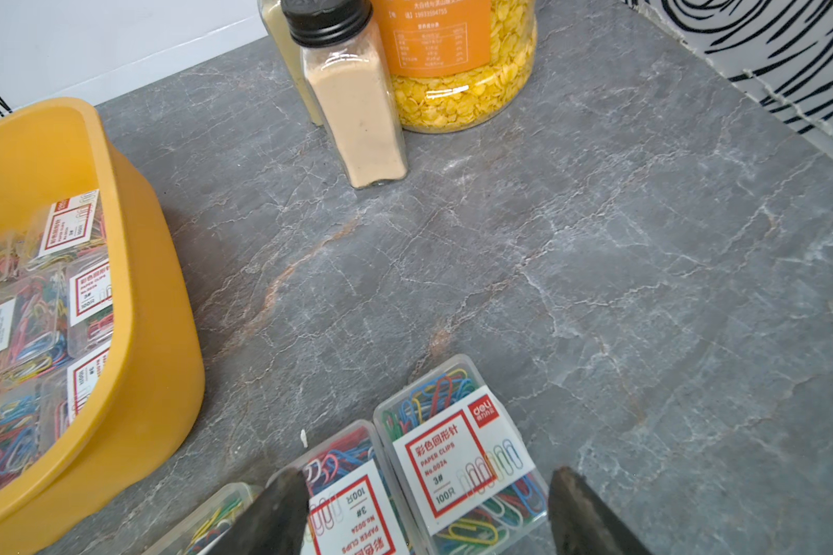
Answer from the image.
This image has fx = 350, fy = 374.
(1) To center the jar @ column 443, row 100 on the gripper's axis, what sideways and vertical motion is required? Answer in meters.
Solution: To center the jar @ column 443, row 100 on the tool axis, the gripper moves 0.008 m right and 0.086 m up.
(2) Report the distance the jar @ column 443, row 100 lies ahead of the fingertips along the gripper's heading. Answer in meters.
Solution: 0.198 m from the fingertips.
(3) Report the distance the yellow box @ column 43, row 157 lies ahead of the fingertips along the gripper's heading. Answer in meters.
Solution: 0.188 m from the fingertips.
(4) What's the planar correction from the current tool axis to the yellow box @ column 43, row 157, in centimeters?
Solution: Move the gripper 26.7 cm left and 5.4 cm up.
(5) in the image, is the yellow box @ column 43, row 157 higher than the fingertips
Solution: Yes.
